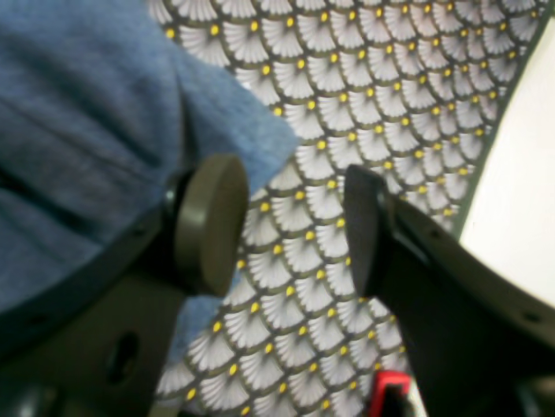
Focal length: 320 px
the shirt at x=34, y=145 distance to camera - 15 centimeters
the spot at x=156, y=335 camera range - 8 centimeters
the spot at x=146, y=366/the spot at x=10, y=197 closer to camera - the spot at x=146, y=366
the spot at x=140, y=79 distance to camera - 16 centimeters
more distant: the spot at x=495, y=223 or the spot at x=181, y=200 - the spot at x=495, y=223
